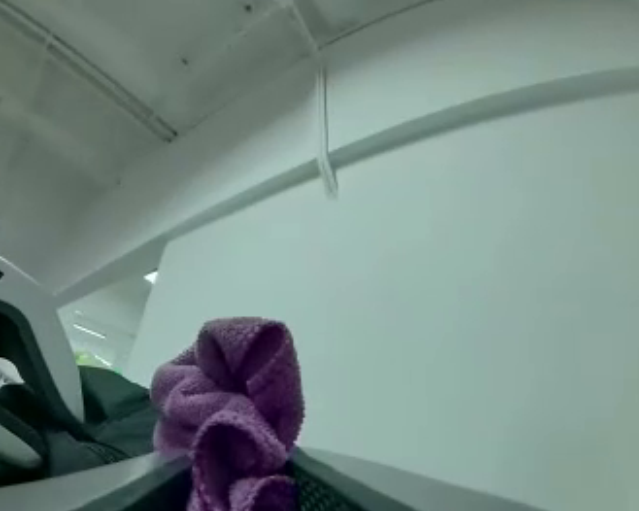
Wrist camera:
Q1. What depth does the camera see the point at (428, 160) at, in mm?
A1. 901mm

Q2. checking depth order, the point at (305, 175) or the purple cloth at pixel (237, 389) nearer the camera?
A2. The purple cloth at pixel (237, 389)

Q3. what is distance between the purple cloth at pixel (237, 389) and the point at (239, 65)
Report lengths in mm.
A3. 2330mm

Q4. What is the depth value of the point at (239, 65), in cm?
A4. 188.8cm

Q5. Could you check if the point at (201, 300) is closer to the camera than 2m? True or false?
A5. True

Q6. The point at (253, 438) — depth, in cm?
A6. 8.0cm

